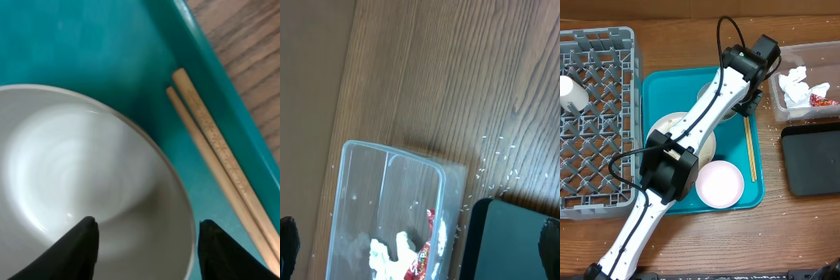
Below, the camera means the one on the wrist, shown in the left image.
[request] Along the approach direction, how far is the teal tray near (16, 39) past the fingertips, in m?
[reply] approximately 0.068 meters
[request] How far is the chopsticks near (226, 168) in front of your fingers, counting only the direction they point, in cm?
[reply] approximately 4.0 centimeters
